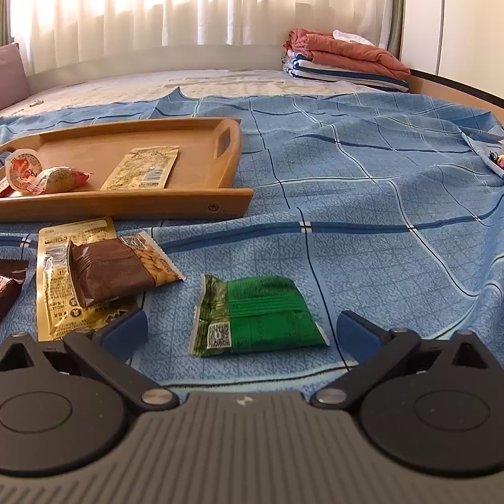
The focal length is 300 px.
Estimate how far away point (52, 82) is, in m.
1.301
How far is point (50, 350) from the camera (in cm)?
7.1
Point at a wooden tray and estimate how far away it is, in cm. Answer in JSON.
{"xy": [199, 191], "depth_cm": 22.6}
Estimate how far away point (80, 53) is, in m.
1.233
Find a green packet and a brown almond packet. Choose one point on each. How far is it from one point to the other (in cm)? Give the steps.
Green packet: at (252, 313), depth ≈ 14.6 cm
Brown almond packet: at (108, 270), depth ≈ 15.8 cm
Gap in the image plane ≈ 8.5 cm
Depth gap = 15.8 - 14.6 = 1.2 cm
Total distance = √(gap in the image plane² + depth gap²) = √(8.5² + 1.2²) = 8.6 cm
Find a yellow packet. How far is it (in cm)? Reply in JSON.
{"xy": [59, 313], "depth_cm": 14.5}
